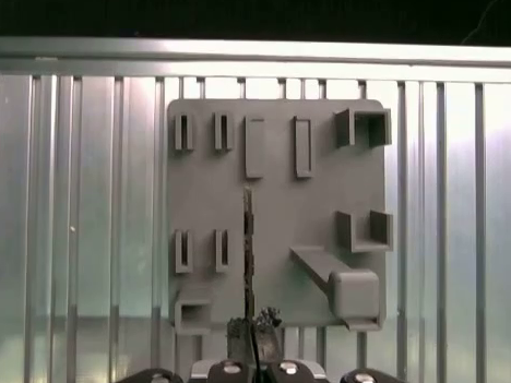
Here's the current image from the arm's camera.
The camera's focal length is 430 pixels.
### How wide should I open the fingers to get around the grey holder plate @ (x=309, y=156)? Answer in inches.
7.8 in.

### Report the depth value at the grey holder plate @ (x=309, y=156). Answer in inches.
15.9 in.

